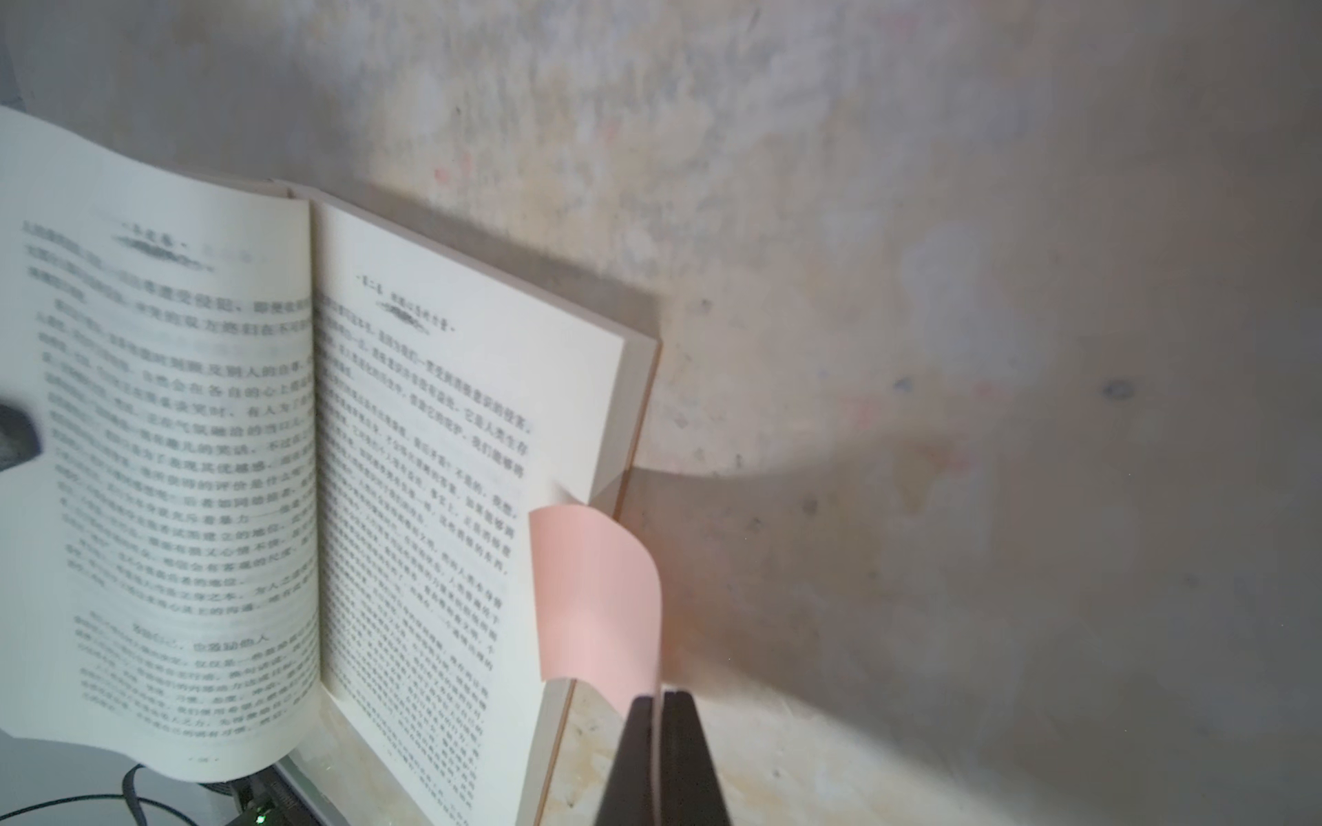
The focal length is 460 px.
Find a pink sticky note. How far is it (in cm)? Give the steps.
Position in the image: (594, 569)
Edges: (591, 508), (605, 699)
Size in the image = sqrt((605 - 591)^2 + (699 - 508)^2) = 192 px
Actual size ≈ 4.8 cm
Distance = focal length * actual size / size in the image = 460 * 4.8 / 192 = 11.5 cm
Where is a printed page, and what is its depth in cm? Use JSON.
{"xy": [158, 514], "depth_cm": 14.3}
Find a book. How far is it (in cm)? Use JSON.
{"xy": [310, 405], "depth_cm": 15.7}
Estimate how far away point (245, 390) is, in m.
0.137
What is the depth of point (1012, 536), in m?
0.071
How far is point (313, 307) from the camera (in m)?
0.149
